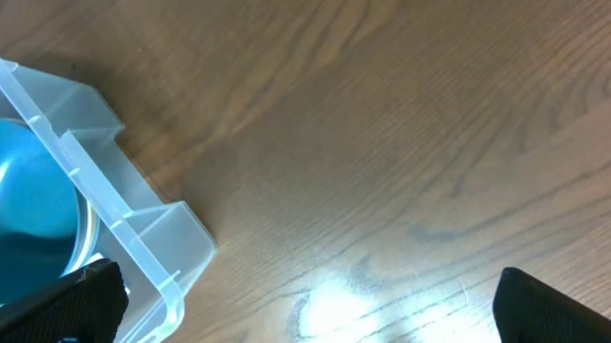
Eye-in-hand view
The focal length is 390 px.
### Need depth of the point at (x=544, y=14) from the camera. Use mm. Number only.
342

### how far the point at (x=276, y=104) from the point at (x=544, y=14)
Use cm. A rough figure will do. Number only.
26

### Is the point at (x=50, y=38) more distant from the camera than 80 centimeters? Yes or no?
no

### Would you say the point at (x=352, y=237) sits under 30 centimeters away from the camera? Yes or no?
no

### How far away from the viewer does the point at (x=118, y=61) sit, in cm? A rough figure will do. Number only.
41

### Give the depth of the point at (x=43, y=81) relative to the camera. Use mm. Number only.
326

